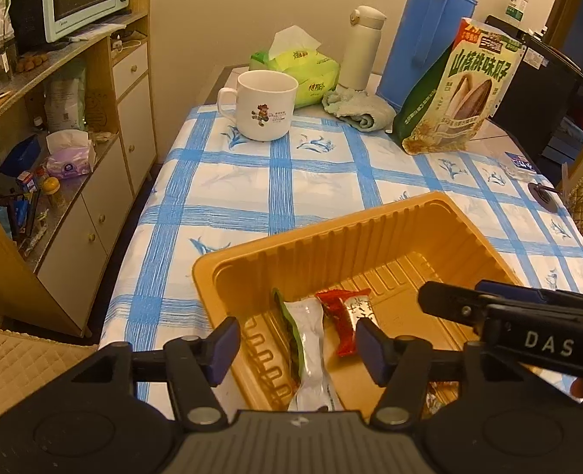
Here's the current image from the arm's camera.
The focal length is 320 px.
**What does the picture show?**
A black robotic gripper reaches over an orange-brown bin holding a few small packages, on a table with a blue-and-white checked cloth, a mug and other household items.

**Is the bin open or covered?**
Open

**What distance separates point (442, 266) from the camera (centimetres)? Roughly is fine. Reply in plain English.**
Point (442, 266) sits 32 cm from the camera.

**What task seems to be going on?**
Picking or placing packages in a bin

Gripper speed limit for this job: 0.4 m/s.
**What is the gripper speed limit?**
0.4 m/s

